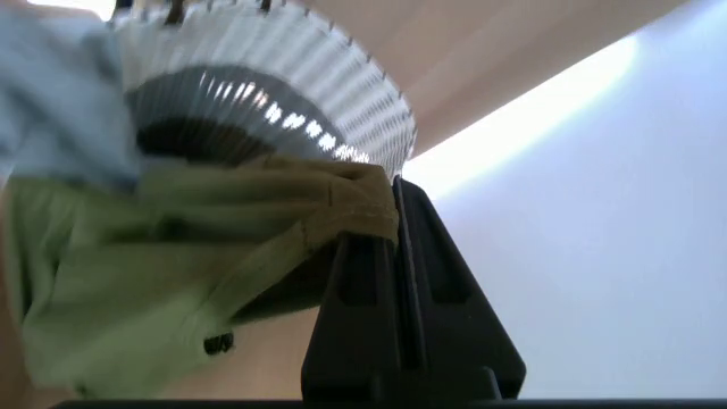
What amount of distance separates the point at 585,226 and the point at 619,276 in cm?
10.6

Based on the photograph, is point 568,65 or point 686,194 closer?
point 686,194

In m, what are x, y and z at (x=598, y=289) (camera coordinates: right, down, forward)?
(0.403, 0.144, 0.618)

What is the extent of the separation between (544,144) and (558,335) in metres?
0.40

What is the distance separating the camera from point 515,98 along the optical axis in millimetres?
879

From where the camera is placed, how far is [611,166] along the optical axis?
674 millimetres

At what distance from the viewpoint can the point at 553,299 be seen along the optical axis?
2.178 feet

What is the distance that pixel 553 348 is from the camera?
2.084 ft

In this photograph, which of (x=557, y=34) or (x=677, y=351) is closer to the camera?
(x=677, y=351)

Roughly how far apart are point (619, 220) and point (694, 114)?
0.697 ft

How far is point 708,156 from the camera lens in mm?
571

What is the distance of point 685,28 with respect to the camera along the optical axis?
660 mm

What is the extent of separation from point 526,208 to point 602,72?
1.046 feet

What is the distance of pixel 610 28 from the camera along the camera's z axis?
28.31 inches

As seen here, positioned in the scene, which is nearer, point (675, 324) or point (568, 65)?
point (675, 324)

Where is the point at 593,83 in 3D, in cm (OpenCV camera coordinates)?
(48.2, -25.2, 75.5)

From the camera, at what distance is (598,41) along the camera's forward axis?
2.426ft

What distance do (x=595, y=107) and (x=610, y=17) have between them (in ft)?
0.56

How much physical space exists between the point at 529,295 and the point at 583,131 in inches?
13.78

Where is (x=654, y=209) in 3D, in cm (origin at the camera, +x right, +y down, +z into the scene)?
(48.4, 0.8, 59.7)

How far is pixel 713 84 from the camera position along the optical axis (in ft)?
1.98
